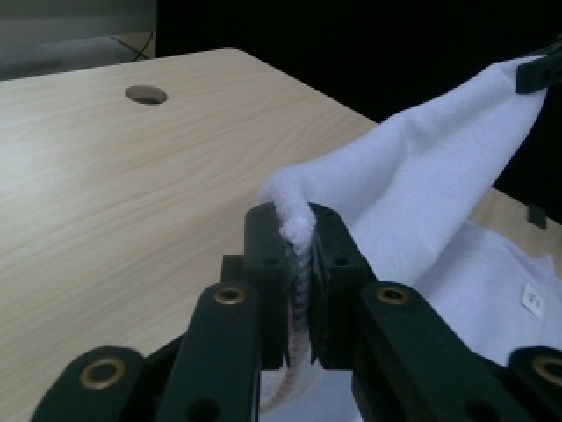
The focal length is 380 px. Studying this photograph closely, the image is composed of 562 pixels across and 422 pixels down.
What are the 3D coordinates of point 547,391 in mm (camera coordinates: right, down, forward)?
(35, 24, 53)

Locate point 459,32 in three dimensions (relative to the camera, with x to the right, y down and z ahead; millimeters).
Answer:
(417, -420, 925)

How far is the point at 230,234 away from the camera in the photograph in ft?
1.026

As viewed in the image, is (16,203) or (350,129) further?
(350,129)

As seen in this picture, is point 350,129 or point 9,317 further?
point 350,129

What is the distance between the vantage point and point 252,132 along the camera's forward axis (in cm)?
44.7

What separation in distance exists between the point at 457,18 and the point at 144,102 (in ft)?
2.674

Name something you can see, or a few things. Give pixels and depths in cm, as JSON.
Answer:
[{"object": "towel", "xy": [497, 291], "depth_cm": 33.1}]

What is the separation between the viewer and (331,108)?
0.563 metres

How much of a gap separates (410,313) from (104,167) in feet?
1.062

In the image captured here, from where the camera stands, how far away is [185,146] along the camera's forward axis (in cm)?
38.9

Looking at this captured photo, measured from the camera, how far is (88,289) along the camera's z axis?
0.239 metres

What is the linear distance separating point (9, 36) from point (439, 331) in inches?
65.69

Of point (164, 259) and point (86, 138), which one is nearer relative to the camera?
point (164, 259)

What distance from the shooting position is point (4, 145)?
31.5 centimetres

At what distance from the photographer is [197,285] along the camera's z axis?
0.871 ft

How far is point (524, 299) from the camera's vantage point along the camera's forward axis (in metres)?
0.333

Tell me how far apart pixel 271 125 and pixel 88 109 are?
209 millimetres
